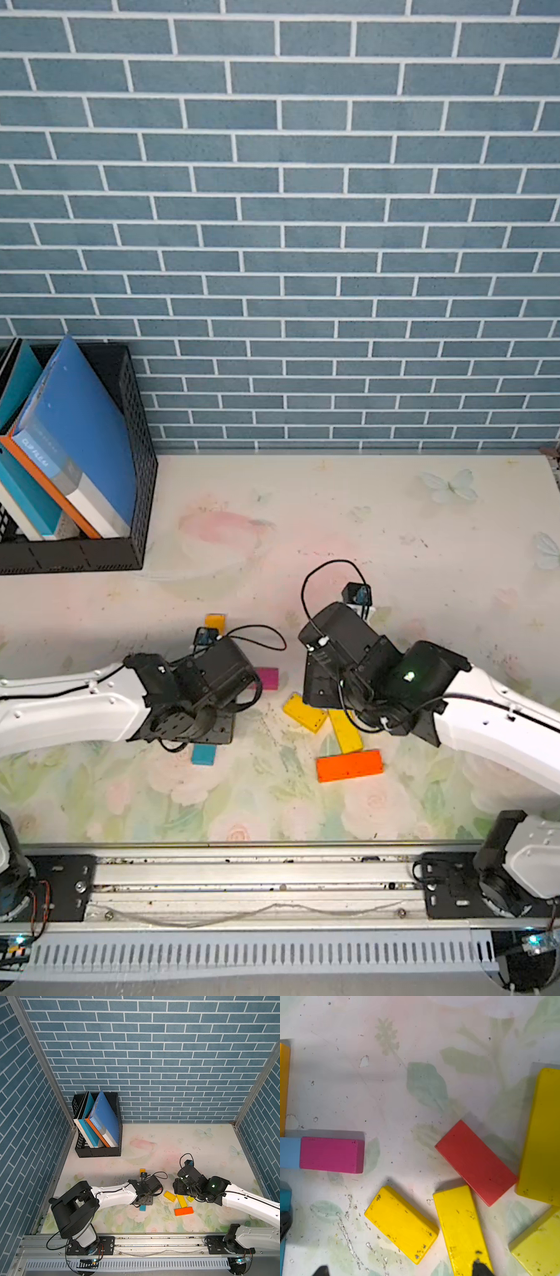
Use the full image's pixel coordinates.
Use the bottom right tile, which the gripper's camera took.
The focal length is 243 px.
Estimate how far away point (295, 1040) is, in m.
0.264
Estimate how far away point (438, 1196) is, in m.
0.196
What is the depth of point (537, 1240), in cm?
17.3
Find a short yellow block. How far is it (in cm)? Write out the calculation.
Position in the image: (399, 1222)
Edges: (373, 1200), (429, 1248)
Size in the image = √((429 − 373)² + (1248 − 1200)²) = 74 px
Real size ≈ 5.8 cm
Depth = focal length × real size ÷ size in the image = 243 × 5.8 ÷ 74 = 19.0 cm
